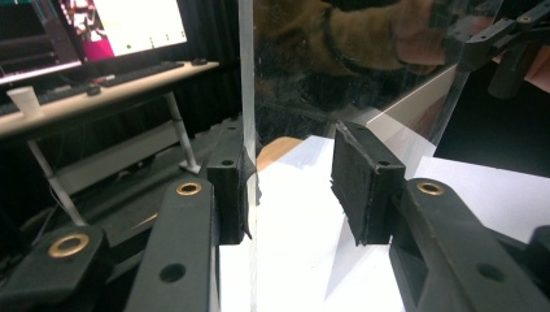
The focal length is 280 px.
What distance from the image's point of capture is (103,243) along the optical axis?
62 mm

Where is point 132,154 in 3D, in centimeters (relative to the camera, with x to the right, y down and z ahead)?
(-89.7, -1.4, 177.0)

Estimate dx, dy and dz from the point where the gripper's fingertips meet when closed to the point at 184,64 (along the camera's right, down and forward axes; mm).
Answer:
(-552, -551, 1594)

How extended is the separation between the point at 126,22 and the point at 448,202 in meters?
1.846

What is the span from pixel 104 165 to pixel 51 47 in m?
0.656

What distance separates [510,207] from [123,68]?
1808mm

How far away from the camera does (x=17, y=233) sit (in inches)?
56.28

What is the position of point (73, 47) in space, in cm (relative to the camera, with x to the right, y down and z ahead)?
(-100.3, -54.0, 138.7)

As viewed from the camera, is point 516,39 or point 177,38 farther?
point 177,38

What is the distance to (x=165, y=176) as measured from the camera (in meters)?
2.076

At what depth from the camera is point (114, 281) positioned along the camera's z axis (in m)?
0.063

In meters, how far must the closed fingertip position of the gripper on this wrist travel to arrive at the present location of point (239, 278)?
0.303

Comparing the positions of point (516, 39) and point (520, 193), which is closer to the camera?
point (516, 39)

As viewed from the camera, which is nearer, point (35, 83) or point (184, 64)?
point (35, 83)

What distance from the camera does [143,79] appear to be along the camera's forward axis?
1.415m

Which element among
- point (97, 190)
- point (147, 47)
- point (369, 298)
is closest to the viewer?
point (369, 298)

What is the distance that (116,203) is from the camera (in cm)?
183.9

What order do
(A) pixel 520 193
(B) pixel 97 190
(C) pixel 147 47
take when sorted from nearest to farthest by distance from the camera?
(A) pixel 520 193, (C) pixel 147 47, (B) pixel 97 190

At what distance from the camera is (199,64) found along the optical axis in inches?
61.82

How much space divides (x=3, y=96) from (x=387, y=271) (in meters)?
1.648

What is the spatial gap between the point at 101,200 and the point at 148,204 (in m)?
0.394

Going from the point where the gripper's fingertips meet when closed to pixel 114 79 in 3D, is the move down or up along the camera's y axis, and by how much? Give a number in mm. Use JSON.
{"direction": "up", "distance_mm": 383}

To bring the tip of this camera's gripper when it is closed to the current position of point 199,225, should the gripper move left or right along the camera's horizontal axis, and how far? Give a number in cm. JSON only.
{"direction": "left", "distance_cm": 2.2}

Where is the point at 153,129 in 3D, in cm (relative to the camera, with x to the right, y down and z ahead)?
(-79.6, -17.6, 184.0)

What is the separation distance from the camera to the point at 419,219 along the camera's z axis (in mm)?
65

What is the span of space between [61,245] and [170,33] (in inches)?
76.06

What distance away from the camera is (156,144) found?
1.885 meters
